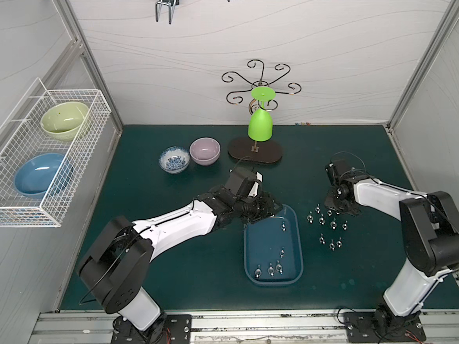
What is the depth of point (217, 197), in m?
0.68
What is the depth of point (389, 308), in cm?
65.6
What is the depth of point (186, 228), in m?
0.55
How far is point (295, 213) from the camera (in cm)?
90.2
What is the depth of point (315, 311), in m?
0.79
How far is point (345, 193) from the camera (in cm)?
73.3
